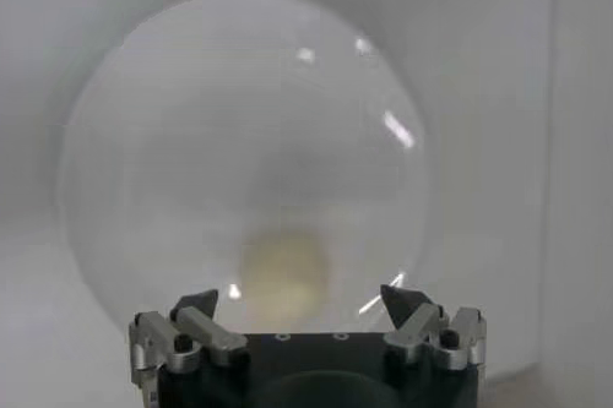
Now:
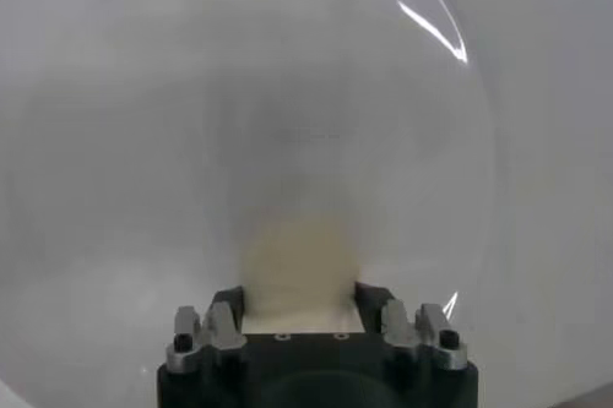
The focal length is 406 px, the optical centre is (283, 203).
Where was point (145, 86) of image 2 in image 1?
[205, 127]
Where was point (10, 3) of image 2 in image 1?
[133, 67]
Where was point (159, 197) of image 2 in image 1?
[204, 201]
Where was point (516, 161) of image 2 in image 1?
[448, 207]
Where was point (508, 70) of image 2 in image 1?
[449, 143]
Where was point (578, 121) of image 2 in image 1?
[496, 185]
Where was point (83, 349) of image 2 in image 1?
[140, 295]
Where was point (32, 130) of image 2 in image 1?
[132, 147]
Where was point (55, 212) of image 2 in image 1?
[137, 202]
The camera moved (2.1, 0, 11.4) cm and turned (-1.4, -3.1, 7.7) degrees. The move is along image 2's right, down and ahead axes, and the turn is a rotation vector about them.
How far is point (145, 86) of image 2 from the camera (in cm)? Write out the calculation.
Same point in image 1: (205, 127)
Lens distortion: small
Without the rotation = (205, 127) rotated by (1.4, 3.1, -7.7) degrees = (217, 127)
Shift in x = 217 - 145 = 72 px
Pixels from centre = 217 - 283 = -66 px
Depth = (focal length · move right - pixels from centre · move ahead) / shift = (406 · 2.1 - (-66) · 11.4) / 72 = (852.6 - (-752.4)) / 72 = 1605 / 72 = 22.3 cm
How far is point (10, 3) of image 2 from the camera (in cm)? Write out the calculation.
Same point in image 1: (133, 67)
Lens distortion: small
Without the rotation = (133, 67) rotated by (1.4, 3.1, -7.7) degrees = (139, 78)
Shift in x = 139 - 10 = 129 px
Pixels from centre = 139 - 283 = -144 px
Depth = (focal length · move right - pixels from centre · move ahead) / shift = (406 · 2.1 - (-144) · 11.4) / 129 = (852.6 - (-1641.6)) / 129 = 2494.2 / 129 = 19.3 cm
